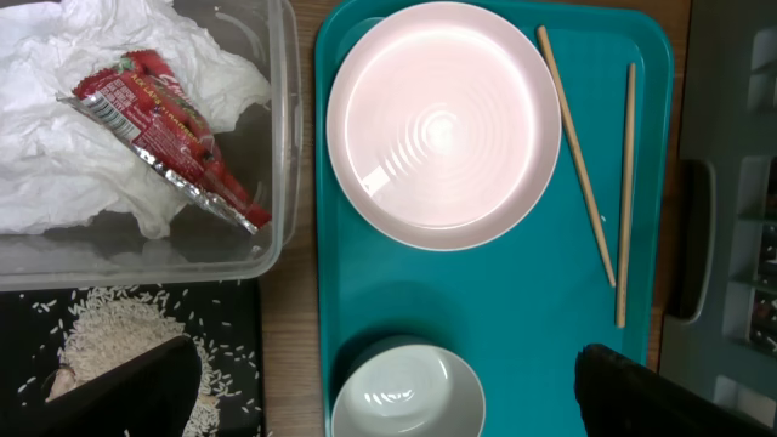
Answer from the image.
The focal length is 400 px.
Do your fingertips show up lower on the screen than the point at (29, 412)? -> No.
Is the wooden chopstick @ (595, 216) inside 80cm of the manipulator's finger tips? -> yes
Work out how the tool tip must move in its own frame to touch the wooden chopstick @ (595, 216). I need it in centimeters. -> Shift 18.4cm right, 8.0cm down and 24.7cm forward.
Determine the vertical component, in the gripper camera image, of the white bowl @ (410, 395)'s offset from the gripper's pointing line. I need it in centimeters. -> Looks like 21.7cm down.
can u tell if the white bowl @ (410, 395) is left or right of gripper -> Right for the white bowl @ (410, 395).
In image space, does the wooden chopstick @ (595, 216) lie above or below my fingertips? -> In the picture, the wooden chopstick @ (595, 216) is above the fingertips.
